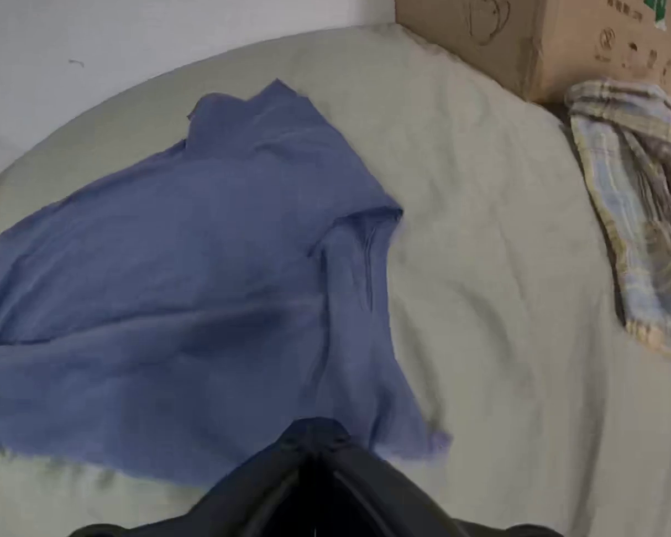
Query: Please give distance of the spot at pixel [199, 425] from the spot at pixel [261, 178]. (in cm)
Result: Somewhere around 22.9 centimeters.
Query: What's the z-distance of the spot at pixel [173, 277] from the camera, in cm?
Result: Approximately 23.6 centimeters.
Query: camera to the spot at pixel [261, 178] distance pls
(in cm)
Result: 29.8 centimeters.
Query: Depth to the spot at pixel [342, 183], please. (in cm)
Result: It's 27.9 centimeters away.
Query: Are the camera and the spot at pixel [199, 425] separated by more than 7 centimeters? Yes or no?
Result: Yes.
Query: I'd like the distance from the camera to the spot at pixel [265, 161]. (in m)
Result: The depth is 0.314 meters.
